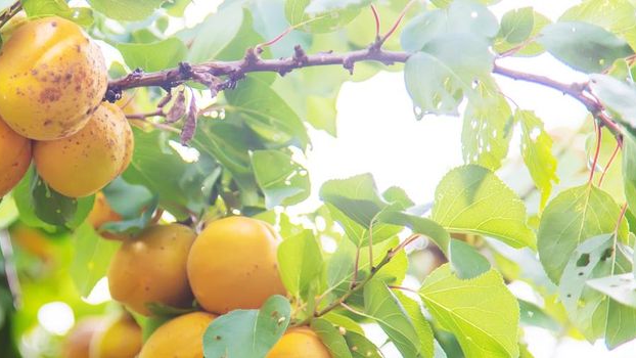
In the real scene, the apricot at (48, 78) and point (463, 83) are separated by 6.1 inches, point to point.
Measured from the camera, the apricot at (48, 78) is 22.4 inches away.
As the crow flies, point (183, 193) to point (239, 20) is 4.3 inches.
